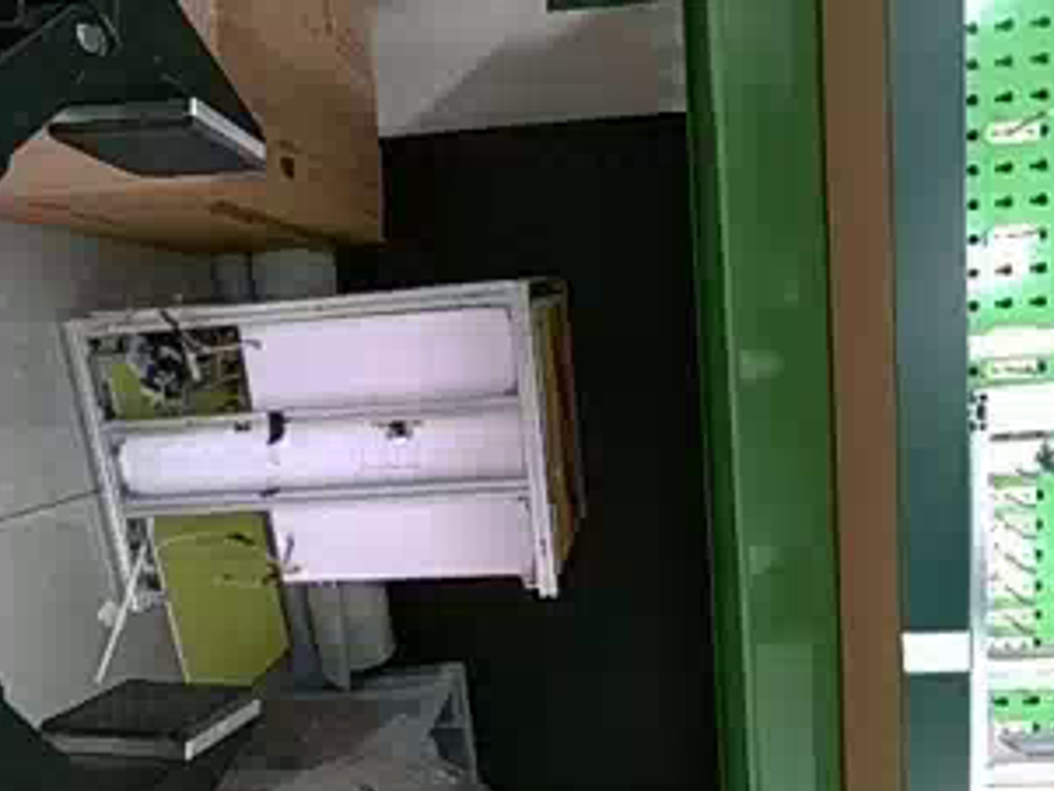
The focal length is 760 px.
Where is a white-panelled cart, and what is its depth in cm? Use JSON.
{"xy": [383, 358], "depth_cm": 85.2}
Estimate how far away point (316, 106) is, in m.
0.89
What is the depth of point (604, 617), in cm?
131.8
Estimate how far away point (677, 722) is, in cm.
134.2
